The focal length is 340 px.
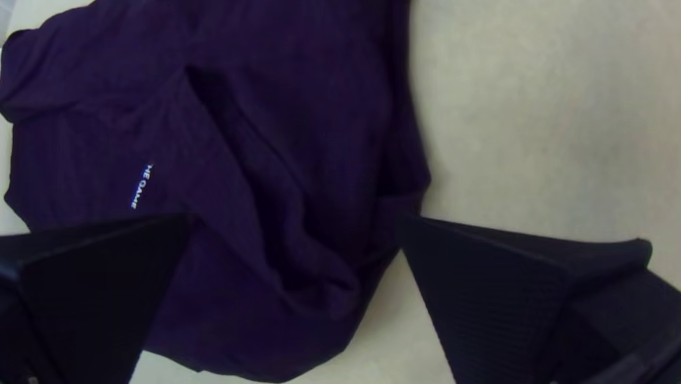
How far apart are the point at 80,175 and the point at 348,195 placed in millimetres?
296

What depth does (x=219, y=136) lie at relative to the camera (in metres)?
0.192

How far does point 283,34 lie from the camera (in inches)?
7.57

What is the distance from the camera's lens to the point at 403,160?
0.184 m

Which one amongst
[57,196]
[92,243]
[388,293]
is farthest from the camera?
[57,196]

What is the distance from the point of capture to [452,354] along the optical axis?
8.5 centimetres

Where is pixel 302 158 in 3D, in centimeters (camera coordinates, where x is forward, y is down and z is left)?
(18.3, -1.8, 2.1)

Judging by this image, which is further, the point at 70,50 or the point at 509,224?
the point at 70,50

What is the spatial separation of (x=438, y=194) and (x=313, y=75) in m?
0.100

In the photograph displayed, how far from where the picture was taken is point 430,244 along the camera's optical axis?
94 mm

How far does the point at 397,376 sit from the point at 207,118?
0.691ft

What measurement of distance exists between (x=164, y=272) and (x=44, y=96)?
15.60 inches

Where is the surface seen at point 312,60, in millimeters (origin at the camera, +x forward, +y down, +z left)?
(186, -76, 15)

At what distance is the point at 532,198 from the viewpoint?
175mm

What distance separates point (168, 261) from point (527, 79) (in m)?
0.198

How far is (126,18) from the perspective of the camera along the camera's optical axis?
0.240 metres

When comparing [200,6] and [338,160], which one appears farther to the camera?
[200,6]

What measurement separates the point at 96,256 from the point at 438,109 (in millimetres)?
181

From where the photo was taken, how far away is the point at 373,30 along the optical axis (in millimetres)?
169

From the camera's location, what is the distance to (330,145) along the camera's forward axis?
181 mm

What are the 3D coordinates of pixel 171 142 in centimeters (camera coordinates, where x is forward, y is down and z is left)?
(20.7, -3.1, 11.3)

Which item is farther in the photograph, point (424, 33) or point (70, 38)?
point (70, 38)

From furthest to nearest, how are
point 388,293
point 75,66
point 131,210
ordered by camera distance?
point 75,66
point 131,210
point 388,293
